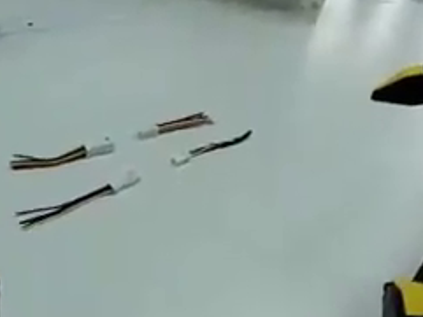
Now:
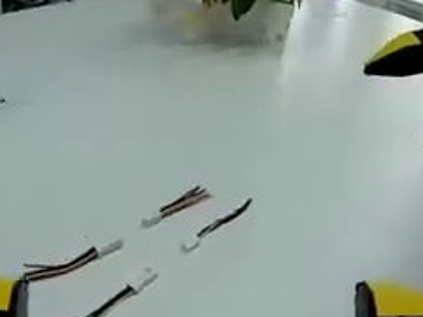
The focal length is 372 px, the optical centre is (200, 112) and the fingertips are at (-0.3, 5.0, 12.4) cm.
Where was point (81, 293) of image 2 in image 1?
[60, 186]
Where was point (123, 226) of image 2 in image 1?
[118, 133]
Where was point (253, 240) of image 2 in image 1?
[247, 169]
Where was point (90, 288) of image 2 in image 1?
[70, 183]
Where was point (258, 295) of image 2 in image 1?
[240, 217]
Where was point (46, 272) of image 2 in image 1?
[31, 162]
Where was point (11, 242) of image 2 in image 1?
[6, 136]
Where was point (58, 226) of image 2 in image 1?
[53, 128]
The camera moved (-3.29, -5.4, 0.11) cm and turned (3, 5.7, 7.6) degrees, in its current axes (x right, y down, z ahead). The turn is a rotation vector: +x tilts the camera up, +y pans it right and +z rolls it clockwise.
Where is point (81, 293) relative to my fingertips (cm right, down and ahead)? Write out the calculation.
Same point in image 1: (60, 186)
Lens distortion: too large to triangulate
Depth: about 25.5 cm
Right of the camera: about -9.3 cm
Down from the camera: about 14.1 cm
Offset = (right, down, depth) - fingertips = (-9.3, 14.1, 25.5) - (-0.3, 5.0, 12.4) = (-9.0, 9.1, 13.1) cm
Would the fingertips close on that exact spot? no
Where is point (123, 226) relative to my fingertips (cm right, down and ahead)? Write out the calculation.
Same point in image 1: (118, 133)
Lens distortion: too large to triangulate
Depth: about 32.6 cm
Right of the camera: about -7.1 cm
Down from the camera: about 10.5 cm
Offset = (right, down, depth) - fingertips = (-7.1, 10.5, 32.6) - (-0.3, 5.0, 12.4) = (-6.8, 5.5, 20.2) cm
Would the fingertips close on that exact spot? no
